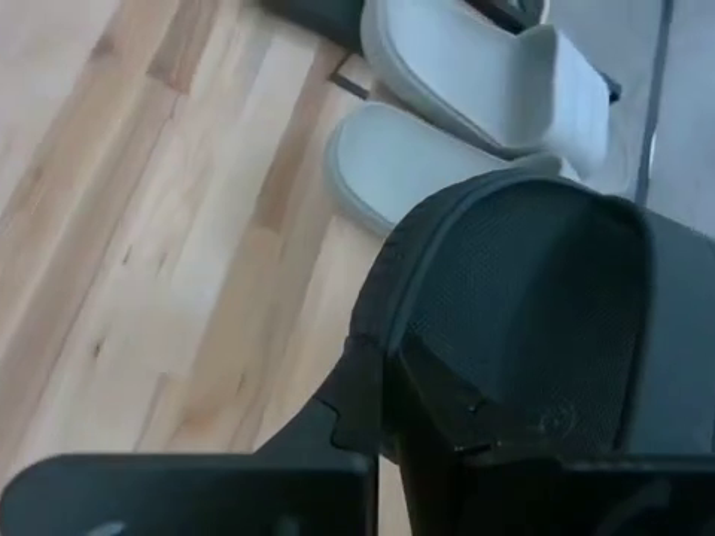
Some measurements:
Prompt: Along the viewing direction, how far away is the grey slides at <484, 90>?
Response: Roughly 34.7 cm

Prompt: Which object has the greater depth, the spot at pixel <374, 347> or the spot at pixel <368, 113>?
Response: The spot at pixel <368, 113>

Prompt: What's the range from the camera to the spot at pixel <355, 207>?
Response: Roughly 29.5 cm

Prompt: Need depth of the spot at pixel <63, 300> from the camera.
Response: Roughly 36.3 cm

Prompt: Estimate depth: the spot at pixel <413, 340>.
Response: Roughly 10.3 cm

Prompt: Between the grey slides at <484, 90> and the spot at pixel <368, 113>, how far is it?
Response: Roughly 9.9 cm

